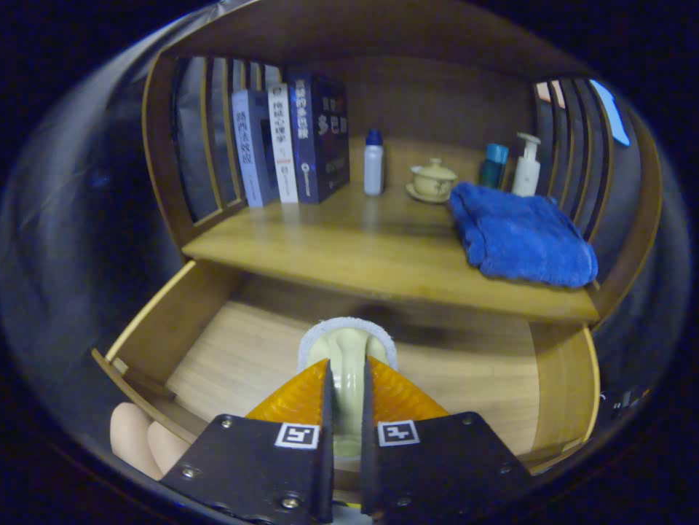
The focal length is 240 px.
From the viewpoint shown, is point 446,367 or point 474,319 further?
point 474,319

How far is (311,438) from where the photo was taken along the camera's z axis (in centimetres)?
5.7

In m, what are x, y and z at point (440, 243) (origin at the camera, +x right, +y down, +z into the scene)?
(0.108, -0.026, 0.267)

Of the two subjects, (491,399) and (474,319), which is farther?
(474,319)

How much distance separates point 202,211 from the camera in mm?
587

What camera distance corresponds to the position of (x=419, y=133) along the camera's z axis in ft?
1.27

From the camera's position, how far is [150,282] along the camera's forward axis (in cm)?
53.6

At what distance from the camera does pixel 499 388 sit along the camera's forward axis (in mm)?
211

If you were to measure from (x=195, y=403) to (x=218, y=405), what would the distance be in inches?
1.51

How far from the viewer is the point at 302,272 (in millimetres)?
228

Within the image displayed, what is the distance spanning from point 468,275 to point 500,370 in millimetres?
165

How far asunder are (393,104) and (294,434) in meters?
0.53

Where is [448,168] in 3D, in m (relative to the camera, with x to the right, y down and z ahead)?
(0.197, -0.218, 0.413)

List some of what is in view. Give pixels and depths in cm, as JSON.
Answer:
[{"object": "cream brush", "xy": [348, 350], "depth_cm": 13.9}, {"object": "open drawer", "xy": [226, 350], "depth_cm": 28.2}]

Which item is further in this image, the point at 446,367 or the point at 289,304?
the point at 289,304

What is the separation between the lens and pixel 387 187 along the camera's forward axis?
17.82 inches

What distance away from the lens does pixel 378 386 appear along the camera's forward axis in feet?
0.34

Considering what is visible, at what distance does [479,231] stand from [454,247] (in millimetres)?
48
